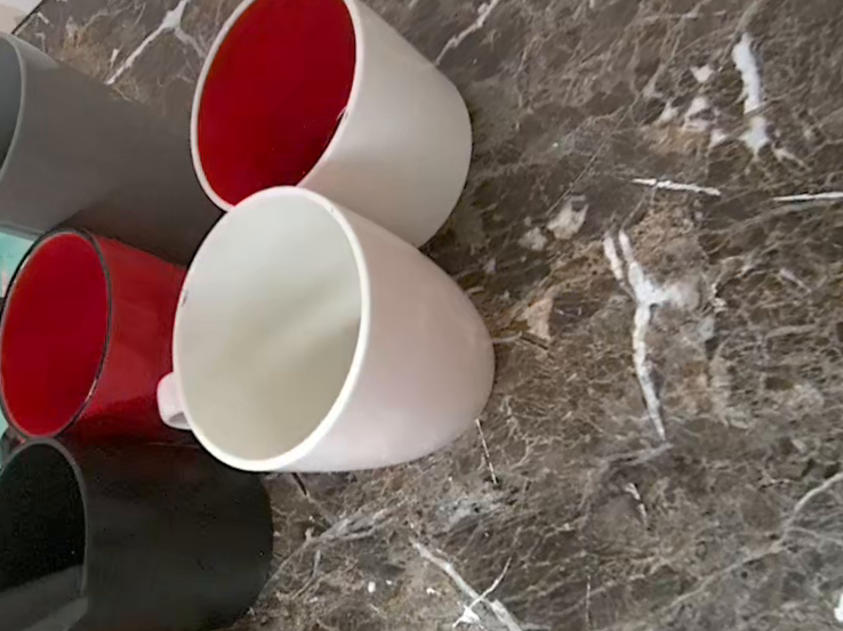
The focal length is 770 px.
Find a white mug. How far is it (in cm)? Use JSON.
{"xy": [312, 74], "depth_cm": 31.8}
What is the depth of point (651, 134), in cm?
27.3
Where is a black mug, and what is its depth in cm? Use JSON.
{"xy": [152, 517], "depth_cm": 30.1}
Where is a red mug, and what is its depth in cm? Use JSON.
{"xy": [53, 346], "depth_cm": 37.1}
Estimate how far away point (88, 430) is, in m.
0.317
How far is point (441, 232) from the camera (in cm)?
32.2
